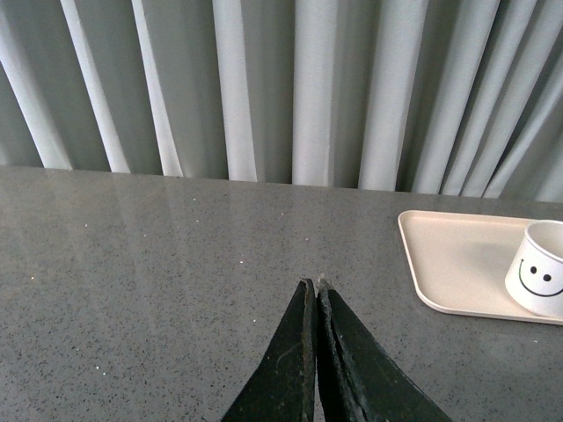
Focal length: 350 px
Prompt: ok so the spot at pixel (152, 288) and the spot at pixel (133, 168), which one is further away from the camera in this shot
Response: spot at pixel (133, 168)

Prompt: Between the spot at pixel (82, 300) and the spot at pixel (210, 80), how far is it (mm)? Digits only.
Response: 426

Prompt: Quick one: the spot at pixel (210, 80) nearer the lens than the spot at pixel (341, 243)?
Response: Nope

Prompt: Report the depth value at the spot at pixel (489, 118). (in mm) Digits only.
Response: 587

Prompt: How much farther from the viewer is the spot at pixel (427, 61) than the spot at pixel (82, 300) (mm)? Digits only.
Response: 141

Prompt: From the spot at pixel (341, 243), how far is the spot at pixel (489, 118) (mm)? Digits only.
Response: 336

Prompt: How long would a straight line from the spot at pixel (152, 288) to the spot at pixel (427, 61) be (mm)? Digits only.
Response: 543

